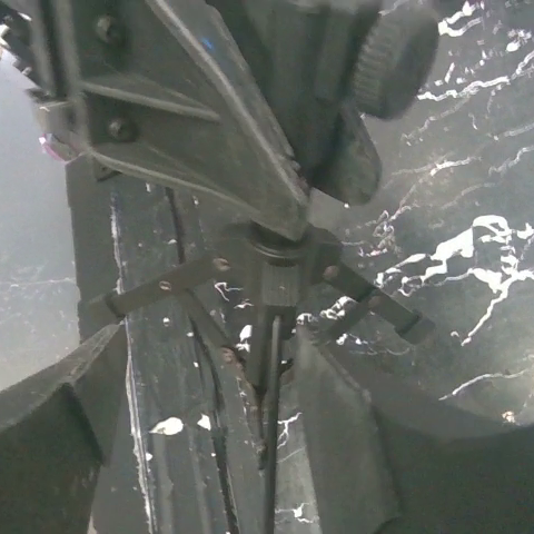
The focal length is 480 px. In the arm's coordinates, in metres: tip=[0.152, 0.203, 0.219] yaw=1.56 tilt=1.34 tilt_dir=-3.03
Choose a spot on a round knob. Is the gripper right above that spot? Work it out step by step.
Round knob: at (401, 43)
Going straight down, the gripper lands at: (357, 420)
Error right in the picture ≈ 0.069 m
Error up in the picture ≈ 0.032 m
Picture right, in the arm's axes = (cos(yaw), sin(yaw)) = (cos(1.56), sin(1.56)) = (0.011, 1.000)
Picture up, in the arm's axes = (-sin(yaw), cos(yaw)) = (-1.000, 0.011)
Move = error right × picture right + error up × picture up = 0.069 × (0.011, 1.000) + 0.032 × (-1.000, 0.011) = (-0.031, 0.069) m
Target = tip + move = (0.152, 0.203) + (-0.031, 0.069) = (0.121, 0.272) m
Distance to move = √((-0.031)² + 0.069²) = 0.076 m
Lined up (within 0.02 m)? 0.076 ≥ 0.02, so no
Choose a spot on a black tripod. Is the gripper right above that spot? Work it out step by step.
Black tripod: at (276, 266)
Going straight down, the gripper lands at: (357, 420)
Error right in the picture ≈ 0.023 m, after correcting for the viewing angle (in raw pixels, the point is left of the landing spot)
Error up in the picture ≈ 0.016 m
Picture right, in the arm's axes = (cos(yaw), sin(yaw)) = (cos(1.56), sin(1.56)) = (0.011, 1.000)
Picture up, in the arm's axes = (-sin(yaw), cos(yaw)) = (-1.000, 0.011)
Move = error right × picture right + error up × picture up = 0.023 × (0.011, 1.000) + 0.016 × (-1.000, 0.011) = (-0.016, 0.023) m
Target = tip + move = (0.152, 0.203) + (-0.016, 0.023) = (0.136, 0.226) m
Distance to move = √((-0.016)² + 0.023²) = 0.028 m
Lined up (within 0.02 m)? 0.028 ≥ 0.02, so no
